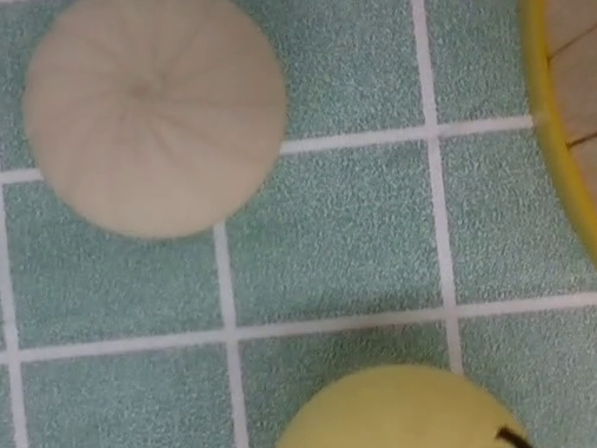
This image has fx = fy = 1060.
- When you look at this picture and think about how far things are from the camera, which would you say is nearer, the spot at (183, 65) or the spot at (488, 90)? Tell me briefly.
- The spot at (183, 65), it seems.
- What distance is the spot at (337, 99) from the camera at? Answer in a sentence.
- The camera is 22.5cm from the spot at (337, 99).
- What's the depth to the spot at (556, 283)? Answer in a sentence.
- It's roughly 22.5cm from the lens.
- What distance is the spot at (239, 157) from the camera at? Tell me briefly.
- Approximately 19.8cm.
